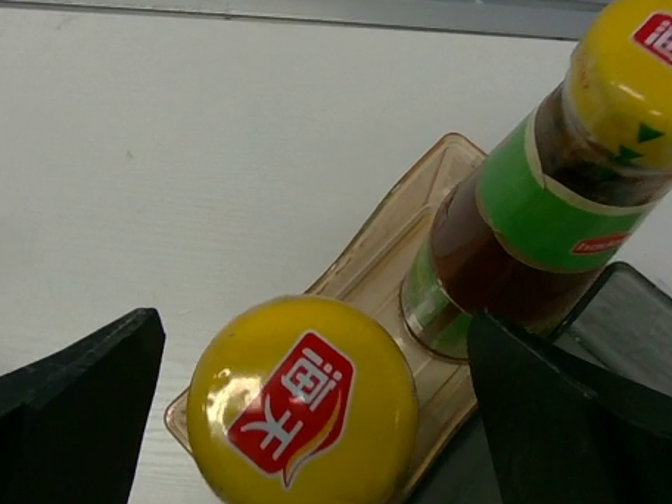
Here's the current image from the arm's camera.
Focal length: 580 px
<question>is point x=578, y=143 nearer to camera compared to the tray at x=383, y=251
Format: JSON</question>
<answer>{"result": true}</answer>
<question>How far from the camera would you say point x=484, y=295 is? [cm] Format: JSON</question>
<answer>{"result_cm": 17.7}</answer>
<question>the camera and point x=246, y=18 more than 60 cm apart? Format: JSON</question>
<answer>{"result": false}</answer>
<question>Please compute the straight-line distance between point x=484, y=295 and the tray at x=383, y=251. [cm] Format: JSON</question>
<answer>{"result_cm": 9.6}</answer>
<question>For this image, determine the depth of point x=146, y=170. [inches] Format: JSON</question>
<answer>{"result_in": 11.8}</answer>
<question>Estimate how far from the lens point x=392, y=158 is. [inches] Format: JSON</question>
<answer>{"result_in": 12.0}</answer>
